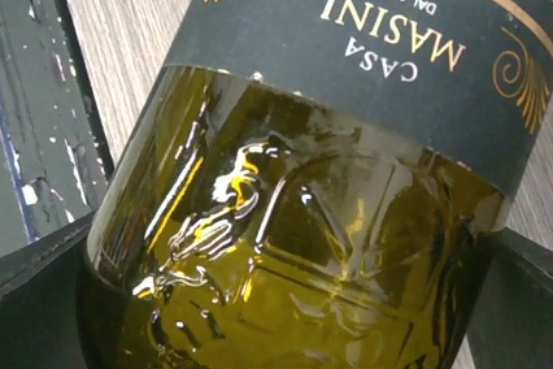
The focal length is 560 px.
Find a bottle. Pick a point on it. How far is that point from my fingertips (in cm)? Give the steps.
Where the fingertips would meet: at (284, 219), depth ~ 14.9 cm
Bottle: at (323, 160), depth ~ 9.3 cm
Forward = object depth - fingertip depth = 9.3 - 14.9 = -5.6 cm
Right of the fingertips ~ 0.8 cm
Down from the fingertips ~ -1.7 cm
Total distance = sqrt(forward**2 + right**2 + down**2) = sqrt((-5.6)**2 + 0.8**2 + (-1.7)**2) = 5.9 cm
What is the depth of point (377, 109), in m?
0.094
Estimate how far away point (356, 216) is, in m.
0.092
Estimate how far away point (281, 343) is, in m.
0.090
